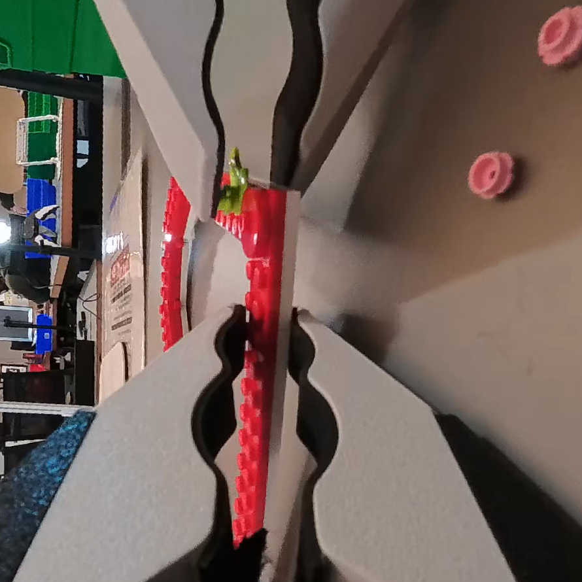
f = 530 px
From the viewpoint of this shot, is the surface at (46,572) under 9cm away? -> Yes
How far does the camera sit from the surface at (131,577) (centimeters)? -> 6.1cm
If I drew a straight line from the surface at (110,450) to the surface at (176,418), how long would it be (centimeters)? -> 1.3cm
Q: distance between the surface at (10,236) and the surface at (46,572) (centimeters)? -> 305.9cm
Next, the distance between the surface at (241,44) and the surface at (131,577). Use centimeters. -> 21.3cm
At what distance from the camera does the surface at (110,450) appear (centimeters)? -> 8.2cm
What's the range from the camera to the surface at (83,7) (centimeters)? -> 36.7cm
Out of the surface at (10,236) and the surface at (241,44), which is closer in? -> The surface at (241,44)
